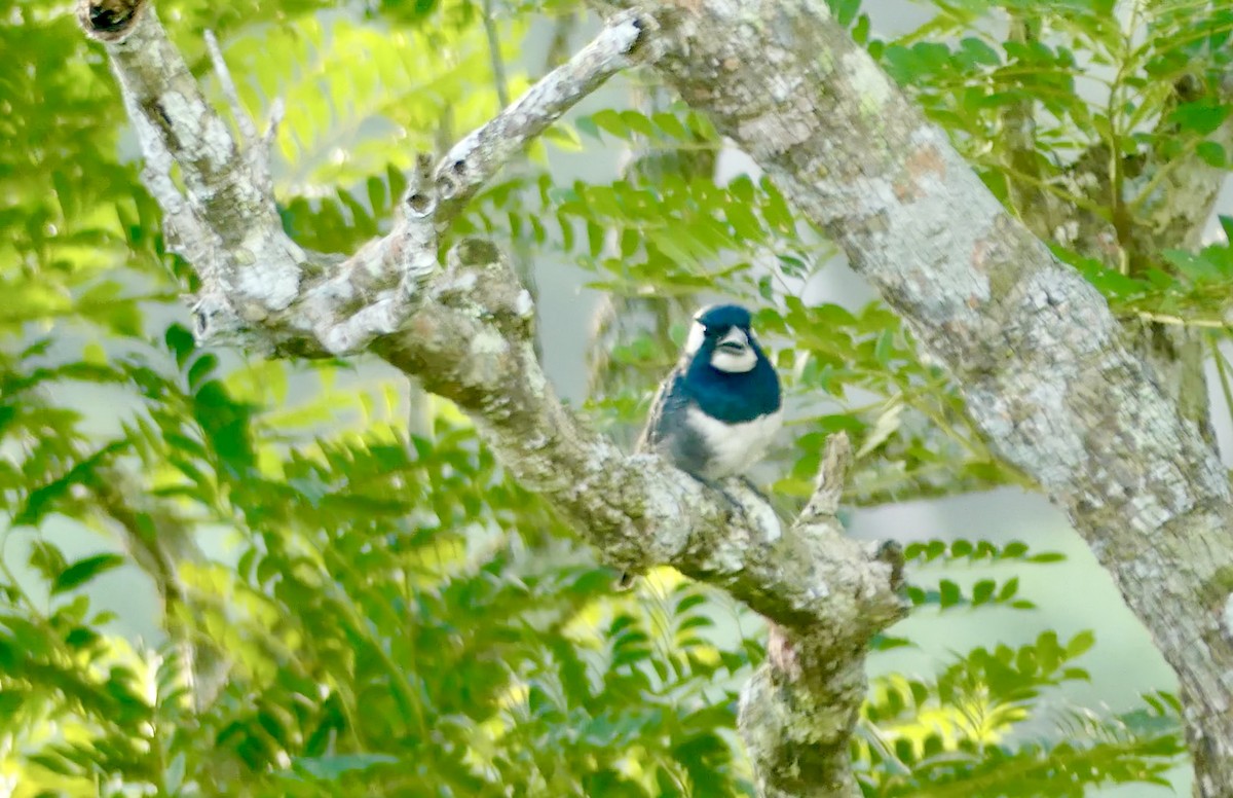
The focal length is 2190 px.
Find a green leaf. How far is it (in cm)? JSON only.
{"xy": [339, 764], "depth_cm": 104.7}
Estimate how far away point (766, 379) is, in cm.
131.8
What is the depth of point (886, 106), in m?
1.032
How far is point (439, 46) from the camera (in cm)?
147.5
